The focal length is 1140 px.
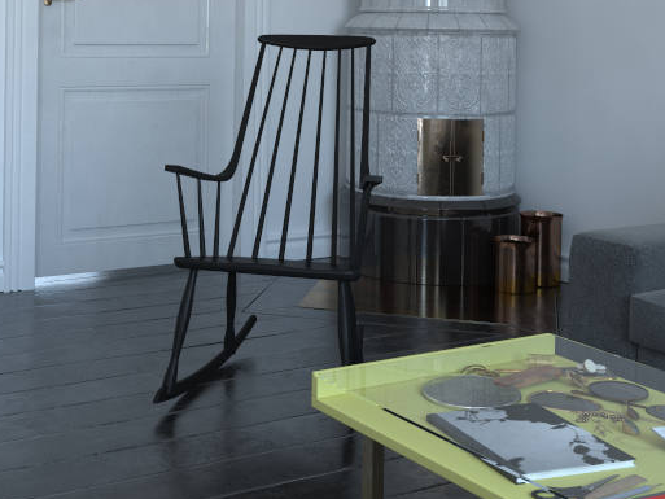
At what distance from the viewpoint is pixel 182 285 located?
456cm

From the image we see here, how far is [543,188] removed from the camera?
4.94m

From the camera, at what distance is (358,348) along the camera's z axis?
352 centimetres

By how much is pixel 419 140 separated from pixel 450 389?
19.4 ft

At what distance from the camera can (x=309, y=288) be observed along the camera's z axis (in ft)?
15.1

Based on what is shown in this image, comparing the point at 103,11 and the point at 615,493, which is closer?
the point at 103,11

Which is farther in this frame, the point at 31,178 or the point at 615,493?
the point at 615,493

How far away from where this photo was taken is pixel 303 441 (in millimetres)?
3006

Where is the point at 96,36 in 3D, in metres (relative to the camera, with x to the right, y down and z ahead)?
(-0.94, -0.83, 4.44)

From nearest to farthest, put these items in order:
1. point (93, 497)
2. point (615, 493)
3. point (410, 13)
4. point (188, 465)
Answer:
point (93, 497) < point (188, 465) < point (410, 13) < point (615, 493)

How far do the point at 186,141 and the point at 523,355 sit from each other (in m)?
6.39

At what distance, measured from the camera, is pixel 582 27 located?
4653 mm

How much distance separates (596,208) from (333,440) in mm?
2097

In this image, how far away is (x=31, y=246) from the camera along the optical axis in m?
4.37

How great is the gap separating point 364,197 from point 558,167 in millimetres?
1831

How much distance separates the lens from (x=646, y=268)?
10.3ft

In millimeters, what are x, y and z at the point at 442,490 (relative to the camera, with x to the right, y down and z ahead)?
(239, 526, 2752)

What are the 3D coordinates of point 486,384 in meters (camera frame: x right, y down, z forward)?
(1.30, 1.11, 10.40)

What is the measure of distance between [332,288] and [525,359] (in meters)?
6.27

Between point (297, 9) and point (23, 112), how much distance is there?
1.33 metres

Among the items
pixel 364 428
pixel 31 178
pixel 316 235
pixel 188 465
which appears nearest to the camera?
pixel 364 428

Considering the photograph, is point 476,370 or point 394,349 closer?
point 394,349

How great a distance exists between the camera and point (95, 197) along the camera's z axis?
457cm
